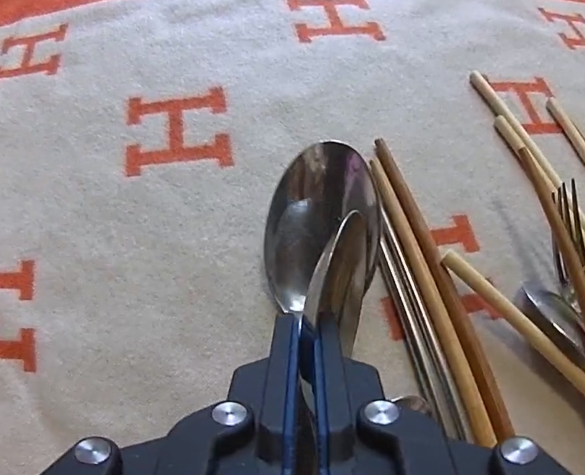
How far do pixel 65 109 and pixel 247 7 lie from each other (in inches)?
4.42

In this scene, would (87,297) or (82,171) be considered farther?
(82,171)

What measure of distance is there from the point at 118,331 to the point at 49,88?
0.434 feet

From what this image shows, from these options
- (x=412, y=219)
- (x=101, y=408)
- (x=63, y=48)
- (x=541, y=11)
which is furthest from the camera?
(x=541, y=11)

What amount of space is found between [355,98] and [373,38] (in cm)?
4.7

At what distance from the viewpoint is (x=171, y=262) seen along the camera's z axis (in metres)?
0.159

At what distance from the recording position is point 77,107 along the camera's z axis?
18.7 cm

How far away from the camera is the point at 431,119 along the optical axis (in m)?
0.192

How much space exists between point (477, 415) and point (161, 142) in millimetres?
163

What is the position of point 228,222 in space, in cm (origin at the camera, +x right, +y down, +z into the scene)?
(-2.4, -0.5, 16.6)

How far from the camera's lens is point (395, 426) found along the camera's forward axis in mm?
74

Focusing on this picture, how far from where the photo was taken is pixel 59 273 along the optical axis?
154mm

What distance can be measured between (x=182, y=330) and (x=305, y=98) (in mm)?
113

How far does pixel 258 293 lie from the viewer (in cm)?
15.5

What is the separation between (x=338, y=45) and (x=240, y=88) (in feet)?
0.190

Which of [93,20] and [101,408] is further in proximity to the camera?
[93,20]

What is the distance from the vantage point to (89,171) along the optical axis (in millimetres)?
173

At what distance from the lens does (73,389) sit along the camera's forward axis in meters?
0.136

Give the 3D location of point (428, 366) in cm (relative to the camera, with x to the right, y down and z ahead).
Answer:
(4.7, 4.5, 14.4)

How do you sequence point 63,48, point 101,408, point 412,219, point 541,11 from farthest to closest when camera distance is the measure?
point 541,11
point 63,48
point 412,219
point 101,408

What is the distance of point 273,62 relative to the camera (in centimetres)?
20.2

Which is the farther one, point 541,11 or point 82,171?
point 541,11

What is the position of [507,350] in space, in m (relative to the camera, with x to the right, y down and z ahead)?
(0.079, 0.043, 0.148)
